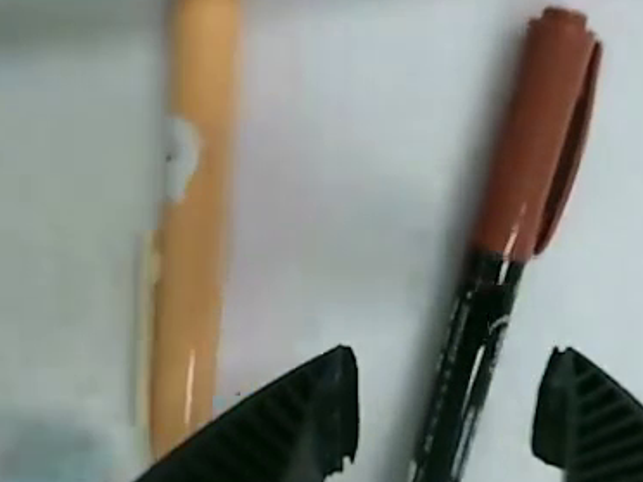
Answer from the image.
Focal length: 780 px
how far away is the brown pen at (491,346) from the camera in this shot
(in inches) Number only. 6.2
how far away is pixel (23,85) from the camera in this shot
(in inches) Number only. 5.9
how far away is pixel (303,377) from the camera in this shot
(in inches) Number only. 4.9
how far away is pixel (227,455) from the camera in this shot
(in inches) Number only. 4.2
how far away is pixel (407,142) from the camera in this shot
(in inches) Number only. 6.2
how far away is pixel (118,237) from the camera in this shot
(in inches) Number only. 6.2
